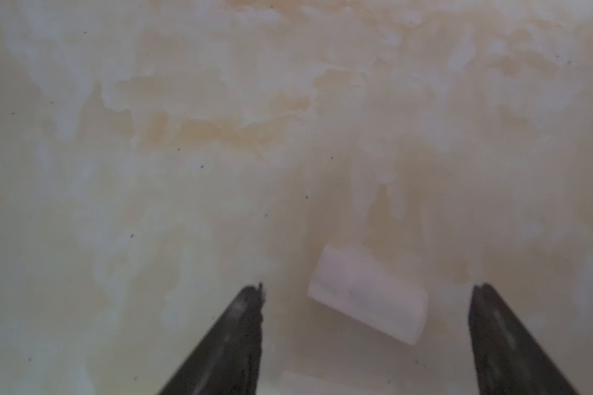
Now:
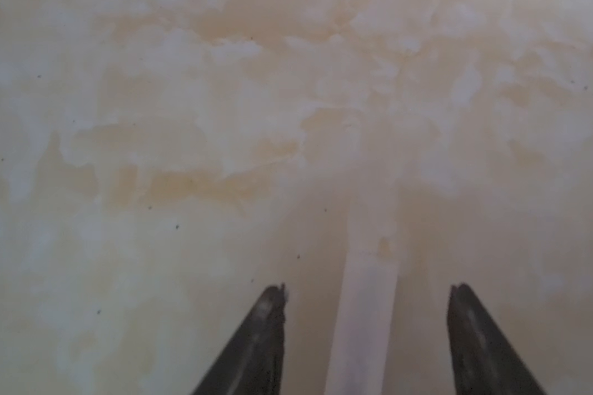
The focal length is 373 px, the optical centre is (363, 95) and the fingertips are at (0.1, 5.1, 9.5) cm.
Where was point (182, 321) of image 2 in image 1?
[204, 247]
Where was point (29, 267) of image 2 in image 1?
[72, 195]
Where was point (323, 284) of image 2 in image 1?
[327, 221]
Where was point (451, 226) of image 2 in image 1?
[443, 178]
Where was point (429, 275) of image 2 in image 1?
[422, 219]
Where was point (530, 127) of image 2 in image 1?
[517, 94]
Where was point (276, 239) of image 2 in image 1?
[288, 181]
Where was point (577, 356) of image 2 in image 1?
[551, 299]
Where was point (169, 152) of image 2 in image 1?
[196, 102]
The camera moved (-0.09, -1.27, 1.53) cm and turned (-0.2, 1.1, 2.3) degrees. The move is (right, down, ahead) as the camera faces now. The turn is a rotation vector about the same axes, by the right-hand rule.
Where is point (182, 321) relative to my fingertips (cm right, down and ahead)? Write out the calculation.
In image 1: (204, 247)
Lens distortion: small
With the camera's turn undone = (204, 247) rotated by (0.2, -1.1, -2.3) degrees = (202, 253)
Parallax in y = 253 - 321 = -68 px
Pixels from centre = 253 - 95 = 158 px
Depth = (focal length * move down - pixels from centre * move ahead) / parallax = (373 * (-1.27) - 158 * 1.53) / (-68) = (-473.71 - 241.74) / (-68) = -715.45 / (-68) = 10.5 cm
Right of the camera ≈ -5.1 cm
Down from the camera ≈ 5.9 cm
Offset = (right, down, depth) - fingertips = (-5.1, 5.9, 10.5) - (0.1, 5.1, 9.5) = (-5.2, 0.8, 1.0) cm
Between the fingers? no
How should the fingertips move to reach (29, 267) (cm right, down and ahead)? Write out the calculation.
In image 1: (72, 195)
Lens distortion: small
With the camera's turn undone = (72, 195) rotated by (0.2, -1.1, -2.3) degrees = (65, 207)
Parallax in y = 207 - 267 = -60 px
Pixels from centre = 207 - 95 = 112 px
Depth = (focal length * move down - pixels from centre * move ahead) / parallax = (373 * (-1.27) - 112 * 1.53) / (-60) = (-473.71 - 171.36) / (-60) = -645.07 / (-60) = 10.8 cm
Right of the camera ≈ -9.7 cm
Down from the camera ≈ 4.7 cm
Offset = (right, down, depth) - fingertips = (-9.7, 4.7, 10.8) - (0.1, 5.1, 9.5) = (-9.8, -0.4, 1.3) cm
Between the fingers? no
